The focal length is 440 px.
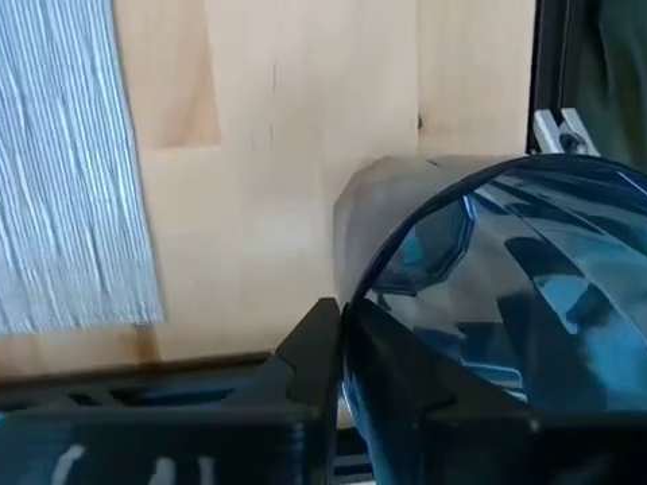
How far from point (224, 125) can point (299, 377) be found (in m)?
0.15

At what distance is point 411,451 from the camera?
64 mm

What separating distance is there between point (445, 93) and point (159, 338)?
177 mm

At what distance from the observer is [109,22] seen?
17.0cm

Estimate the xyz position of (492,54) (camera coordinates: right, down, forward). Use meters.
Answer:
(0.074, -0.083, 0.194)

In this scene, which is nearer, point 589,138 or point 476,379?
point 476,379

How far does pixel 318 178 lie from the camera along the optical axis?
0.656 ft

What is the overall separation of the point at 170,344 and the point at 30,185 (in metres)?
0.10

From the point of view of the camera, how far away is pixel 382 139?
19.8 cm

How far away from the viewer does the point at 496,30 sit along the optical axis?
191 mm

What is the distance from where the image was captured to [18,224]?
18.6cm

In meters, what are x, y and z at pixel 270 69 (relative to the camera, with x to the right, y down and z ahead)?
(-0.023, -0.073, 0.184)

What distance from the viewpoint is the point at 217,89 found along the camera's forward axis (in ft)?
0.60

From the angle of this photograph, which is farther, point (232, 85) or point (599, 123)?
point (599, 123)

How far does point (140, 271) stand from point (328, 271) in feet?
0.29

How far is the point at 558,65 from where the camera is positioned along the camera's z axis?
0.19 metres

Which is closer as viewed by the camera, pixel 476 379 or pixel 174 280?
pixel 476 379
